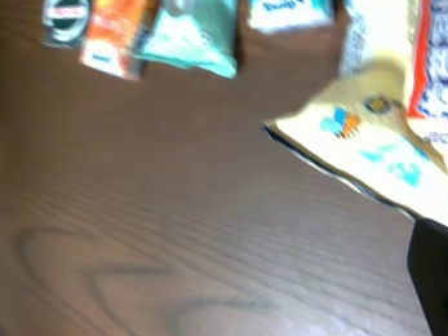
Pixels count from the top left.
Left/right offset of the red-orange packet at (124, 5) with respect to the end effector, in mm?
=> left 50mm
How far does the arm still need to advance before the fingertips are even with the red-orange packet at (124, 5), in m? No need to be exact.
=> 0.28m
